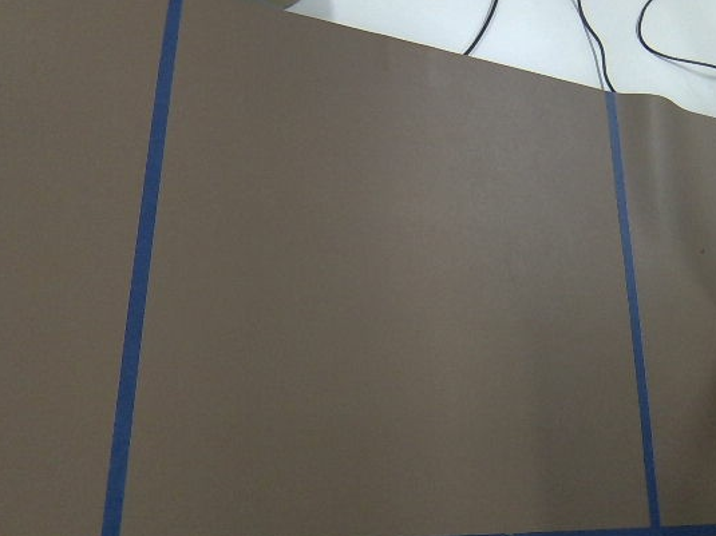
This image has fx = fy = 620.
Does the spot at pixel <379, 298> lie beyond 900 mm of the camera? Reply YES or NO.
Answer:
NO.
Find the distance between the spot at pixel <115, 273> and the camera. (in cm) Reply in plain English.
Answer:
The distance from the camera to the spot at pixel <115, 273> is 40.9 cm.
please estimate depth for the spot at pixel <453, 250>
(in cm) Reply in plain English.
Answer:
The range from the camera to the spot at pixel <453, 250> is 49.2 cm.
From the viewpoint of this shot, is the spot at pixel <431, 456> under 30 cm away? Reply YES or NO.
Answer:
NO.
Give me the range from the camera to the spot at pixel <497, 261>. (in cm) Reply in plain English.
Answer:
Relative to the camera, the spot at pixel <497, 261> sits at a depth of 50.2 cm.
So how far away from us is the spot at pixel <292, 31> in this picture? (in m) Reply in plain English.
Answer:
Measured from the camera, the spot at pixel <292, 31> is 0.501 m away.
